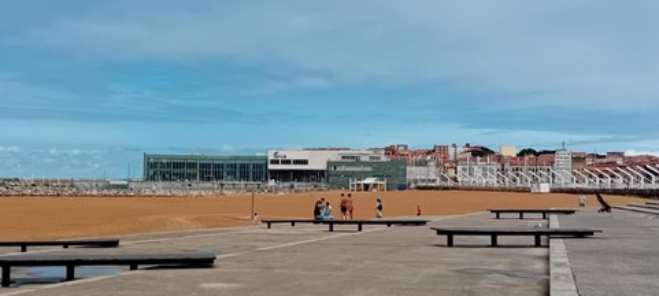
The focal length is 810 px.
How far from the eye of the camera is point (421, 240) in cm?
2204

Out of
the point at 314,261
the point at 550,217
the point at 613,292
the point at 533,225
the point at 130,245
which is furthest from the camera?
the point at 550,217

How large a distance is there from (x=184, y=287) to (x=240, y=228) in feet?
63.0

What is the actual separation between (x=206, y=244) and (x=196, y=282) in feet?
28.5

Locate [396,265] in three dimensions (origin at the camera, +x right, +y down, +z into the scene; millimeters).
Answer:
(1208, 2124, 14678)

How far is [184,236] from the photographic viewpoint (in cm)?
2432

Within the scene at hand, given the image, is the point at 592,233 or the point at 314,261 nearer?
the point at 314,261

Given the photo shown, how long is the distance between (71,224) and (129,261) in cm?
2612

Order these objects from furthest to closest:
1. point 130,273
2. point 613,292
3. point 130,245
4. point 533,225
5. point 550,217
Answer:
point 550,217
point 533,225
point 130,245
point 130,273
point 613,292

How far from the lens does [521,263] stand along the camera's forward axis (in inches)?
599

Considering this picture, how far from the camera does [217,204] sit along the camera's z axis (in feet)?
227

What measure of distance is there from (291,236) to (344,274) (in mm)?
11378

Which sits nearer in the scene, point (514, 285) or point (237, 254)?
point (514, 285)

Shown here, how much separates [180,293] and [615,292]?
5.49 metres

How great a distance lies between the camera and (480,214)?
47289 millimetres

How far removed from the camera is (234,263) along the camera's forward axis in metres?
14.8

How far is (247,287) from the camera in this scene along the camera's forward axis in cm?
1125

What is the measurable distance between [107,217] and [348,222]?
2040 cm

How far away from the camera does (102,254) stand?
1437 centimetres

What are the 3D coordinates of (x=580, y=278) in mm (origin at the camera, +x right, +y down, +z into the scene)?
(3552, 1868, 11744)

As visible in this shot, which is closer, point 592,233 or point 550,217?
point 592,233

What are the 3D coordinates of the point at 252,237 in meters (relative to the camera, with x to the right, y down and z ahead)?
(-2.25, 2.64, 23.54)

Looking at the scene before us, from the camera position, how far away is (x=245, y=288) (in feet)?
36.4
